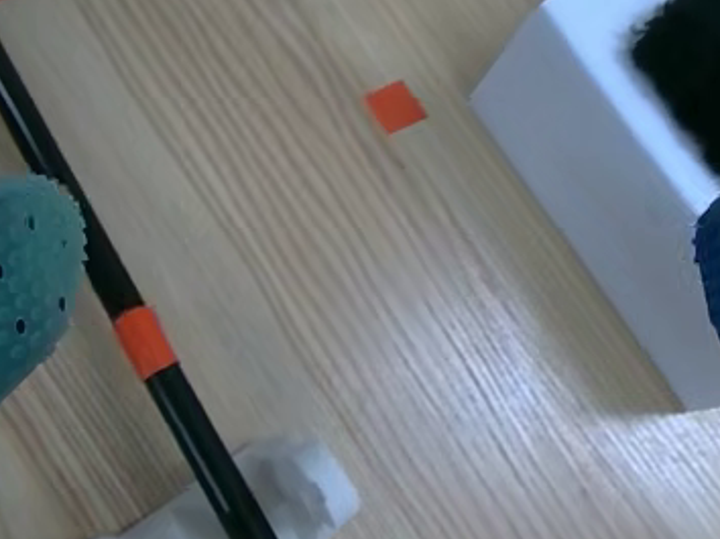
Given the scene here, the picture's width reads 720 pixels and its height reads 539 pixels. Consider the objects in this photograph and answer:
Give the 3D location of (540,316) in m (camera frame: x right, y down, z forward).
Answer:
(0.071, 0.018, 0.311)

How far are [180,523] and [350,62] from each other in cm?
18.0

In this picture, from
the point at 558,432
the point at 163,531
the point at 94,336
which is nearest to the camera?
the point at 163,531

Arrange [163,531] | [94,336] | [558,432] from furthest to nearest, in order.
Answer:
[558,432] → [94,336] → [163,531]

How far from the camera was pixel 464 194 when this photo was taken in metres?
0.316

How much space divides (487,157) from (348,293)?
0.082 m

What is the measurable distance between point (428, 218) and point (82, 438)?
5.55 inches

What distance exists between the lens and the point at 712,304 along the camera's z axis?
0.106 metres

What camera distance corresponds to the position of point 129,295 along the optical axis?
25.5 centimetres

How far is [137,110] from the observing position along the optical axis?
29.8 centimetres

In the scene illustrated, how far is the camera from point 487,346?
304 mm

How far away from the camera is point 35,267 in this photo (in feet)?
0.358

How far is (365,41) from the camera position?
1.063 ft

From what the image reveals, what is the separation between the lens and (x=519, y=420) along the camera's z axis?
0.982 feet

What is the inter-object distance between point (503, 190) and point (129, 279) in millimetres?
147

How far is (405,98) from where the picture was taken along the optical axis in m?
0.322

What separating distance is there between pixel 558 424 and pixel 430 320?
63 mm

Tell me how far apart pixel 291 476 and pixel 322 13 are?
0.184 m

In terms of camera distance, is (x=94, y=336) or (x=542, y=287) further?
(x=542, y=287)

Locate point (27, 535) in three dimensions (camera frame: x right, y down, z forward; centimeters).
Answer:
(-9.9, 7.9, 26.0)

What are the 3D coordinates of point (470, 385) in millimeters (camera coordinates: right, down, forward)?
(42, 43, 299)

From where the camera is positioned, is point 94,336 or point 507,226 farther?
point 507,226

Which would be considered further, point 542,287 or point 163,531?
point 542,287
